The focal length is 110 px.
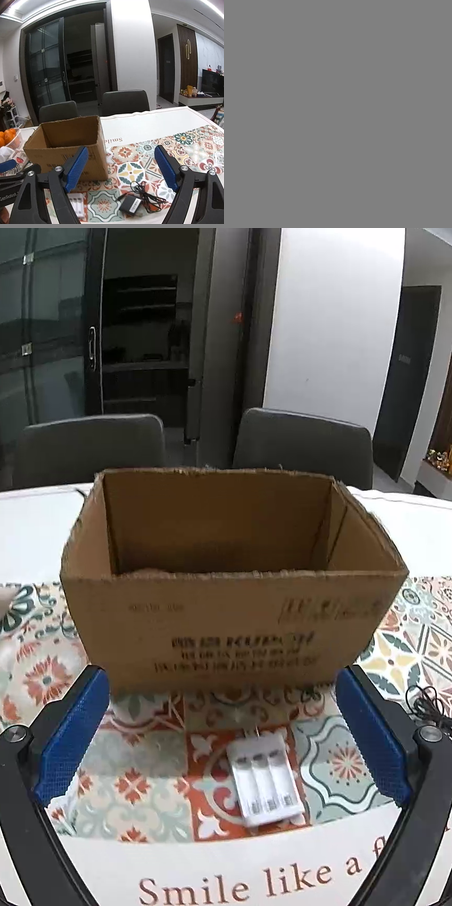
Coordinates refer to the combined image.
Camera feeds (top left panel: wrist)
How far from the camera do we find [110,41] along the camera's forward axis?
1173mm

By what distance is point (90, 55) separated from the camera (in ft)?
9.723

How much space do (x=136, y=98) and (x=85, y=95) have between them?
2710 mm

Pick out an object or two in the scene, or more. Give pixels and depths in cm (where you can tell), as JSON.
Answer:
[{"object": "tangled cable", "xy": [147, 195]}, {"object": "black power adapter", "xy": [130, 205], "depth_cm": 16.5}]

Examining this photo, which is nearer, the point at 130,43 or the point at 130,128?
the point at 130,128

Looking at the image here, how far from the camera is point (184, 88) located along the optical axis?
225.4 cm

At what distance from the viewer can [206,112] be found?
6.186 ft

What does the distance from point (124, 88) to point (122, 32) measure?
0.820 meters

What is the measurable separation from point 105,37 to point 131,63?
597 mm

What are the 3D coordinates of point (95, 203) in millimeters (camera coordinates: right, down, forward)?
(-50, 236, 196)

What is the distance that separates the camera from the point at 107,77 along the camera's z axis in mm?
1570

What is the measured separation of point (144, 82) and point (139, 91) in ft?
2.273

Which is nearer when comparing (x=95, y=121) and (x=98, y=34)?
(x=95, y=121)

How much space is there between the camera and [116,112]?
835 millimetres

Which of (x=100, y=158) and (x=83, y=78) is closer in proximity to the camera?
(x=100, y=158)

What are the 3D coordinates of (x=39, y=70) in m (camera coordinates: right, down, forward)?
(-1.166, -0.668, 1.315)

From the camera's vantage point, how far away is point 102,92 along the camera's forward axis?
1670 mm

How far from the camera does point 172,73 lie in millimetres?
2512
